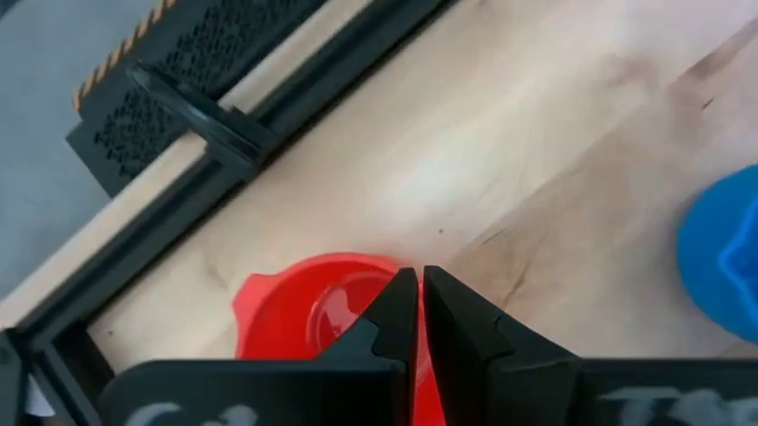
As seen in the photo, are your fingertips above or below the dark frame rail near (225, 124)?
below
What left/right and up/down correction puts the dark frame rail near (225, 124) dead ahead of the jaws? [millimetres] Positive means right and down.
(-80, -36)
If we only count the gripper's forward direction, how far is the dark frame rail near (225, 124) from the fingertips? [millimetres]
77
